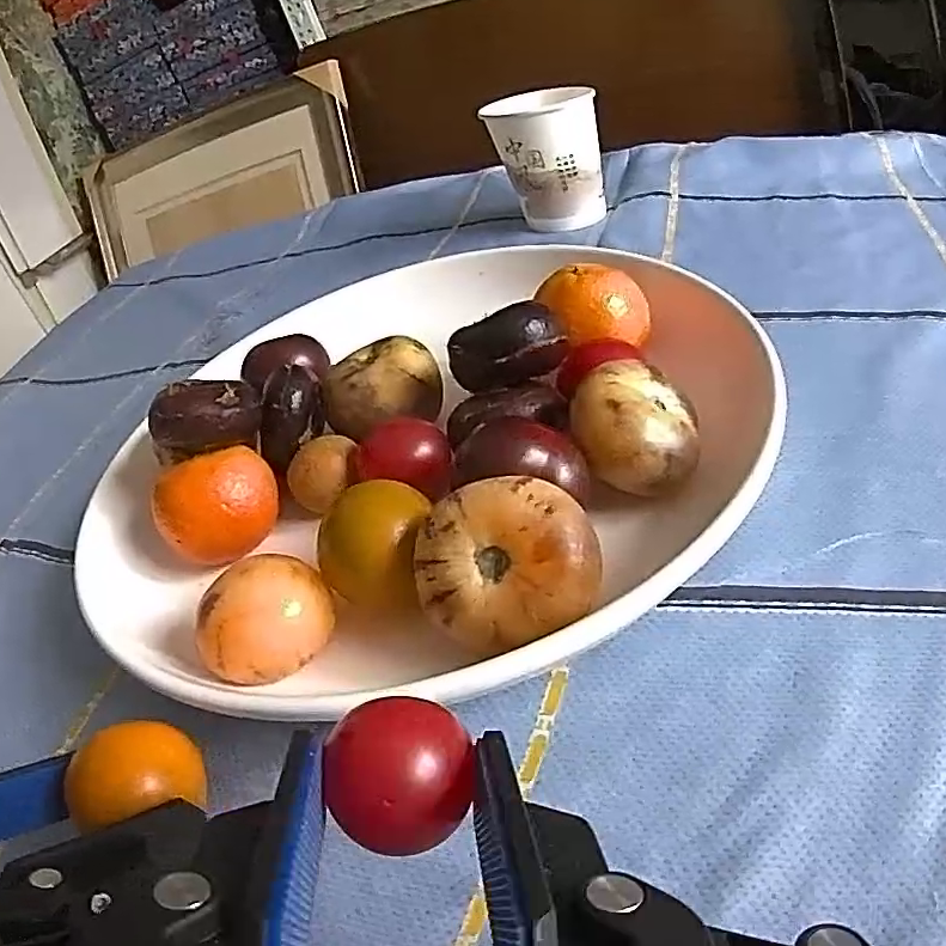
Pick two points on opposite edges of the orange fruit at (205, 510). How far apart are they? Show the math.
Physical span ≈ 4.5 cm
Edges: (156, 526), (276, 489)
Span in pixels = √((276 - 156)² + (526 - 489)²) = 126 px
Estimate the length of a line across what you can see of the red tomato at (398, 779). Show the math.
Physical span ≈ 2.7 cm
Edges: (398, 697), (398, 854)
Span in pixels = 854 - 697 = 157 px
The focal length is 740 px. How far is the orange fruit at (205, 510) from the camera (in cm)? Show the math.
Depth = focal length × physical span / span in pixels = 740 × 4.5 / 126 = 26.4 cm
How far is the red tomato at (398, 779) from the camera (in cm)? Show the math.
Depth = focal length × physical span / span in pixels = 740 × 2.7 / 157 = 12.7 cm
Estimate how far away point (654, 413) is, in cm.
19.9
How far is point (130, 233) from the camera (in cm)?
142.6
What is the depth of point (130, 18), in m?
1.207
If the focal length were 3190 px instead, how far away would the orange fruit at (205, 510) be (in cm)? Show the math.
Depth = focal length × physical span / span in pixels = 3190 × 4.5 / 126 = 113.9 cm
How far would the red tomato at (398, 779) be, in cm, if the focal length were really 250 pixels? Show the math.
Depth = focal length × physical span / span in pixels = 250 × 2.7 / 157 = 4.3 cm
